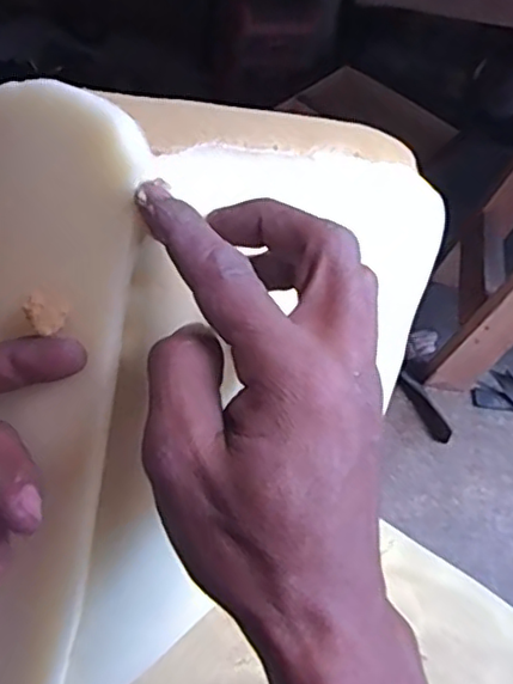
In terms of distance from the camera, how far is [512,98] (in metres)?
1.331

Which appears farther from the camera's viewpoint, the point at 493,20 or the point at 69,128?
the point at 493,20

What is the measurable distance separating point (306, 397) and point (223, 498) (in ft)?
0.127

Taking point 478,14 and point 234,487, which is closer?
point 234,487

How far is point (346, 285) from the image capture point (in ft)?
0.799

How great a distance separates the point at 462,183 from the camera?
110.6cm

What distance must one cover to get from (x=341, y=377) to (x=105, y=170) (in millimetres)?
111

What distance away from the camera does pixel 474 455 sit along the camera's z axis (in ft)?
3.106

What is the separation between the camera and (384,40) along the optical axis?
4.372 ft

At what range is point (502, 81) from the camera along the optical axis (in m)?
1.322

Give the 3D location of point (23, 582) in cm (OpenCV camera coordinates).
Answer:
(-9.9, 10.1, 30.3)

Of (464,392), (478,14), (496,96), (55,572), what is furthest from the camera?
(496,96)

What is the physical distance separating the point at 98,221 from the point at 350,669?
0.165m

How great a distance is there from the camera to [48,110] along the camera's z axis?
26.3 cm

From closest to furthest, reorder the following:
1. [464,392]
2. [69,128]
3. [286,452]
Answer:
1. [286,452]
2. [69,128]
3. [464,392]

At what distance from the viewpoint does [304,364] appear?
220 millimetres

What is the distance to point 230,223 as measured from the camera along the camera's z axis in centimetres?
26.3

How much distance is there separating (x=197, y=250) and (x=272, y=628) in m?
0.117

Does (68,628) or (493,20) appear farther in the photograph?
(493,20)

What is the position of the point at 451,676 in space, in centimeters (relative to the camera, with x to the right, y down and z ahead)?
(11.0, 19.1, 44.1)

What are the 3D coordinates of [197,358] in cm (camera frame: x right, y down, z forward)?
(-2.0, 0.5, 23.5)

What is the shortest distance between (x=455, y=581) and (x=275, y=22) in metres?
0.929

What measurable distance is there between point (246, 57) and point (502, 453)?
72.7 centimetres
